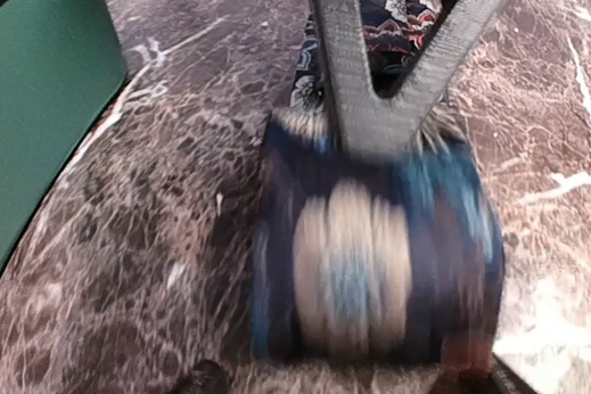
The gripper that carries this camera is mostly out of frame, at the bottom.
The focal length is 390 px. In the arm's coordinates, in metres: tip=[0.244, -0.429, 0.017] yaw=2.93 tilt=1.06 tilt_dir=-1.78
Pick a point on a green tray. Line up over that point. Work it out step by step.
Green tray: at (55, 62)
Where the gripper would land: (349, 381)
Gap right in the picture ≈ -0.113 m
Gap up in the picture ≈ 0.096 m
Picture right, in the arm's axes = (cos(yaw), sin(yaw)) = (cos(2.93), sin(2.93)) = (-0.978, 0.210)
Picture up, in the arm's axes = (-sin(yaw), cos(yaw)) = (-0.210, -0.978)
Move = gap right * picture right + gap up * picture up = -0.113 * (-0.978, 0.210) + 0.096 * (-0.210, -0.978) = (0.090, -0.118) m
Target = tip + move = (0.244, -0.429) + (0.090, -0.118) = (0.334, -0.547) m
Length of the move = sqrt(0.090^2 + (-0.118)^2) = 0.148 m
Already lined up (within 0.02 m)? 0.148 >= 0.02, so no
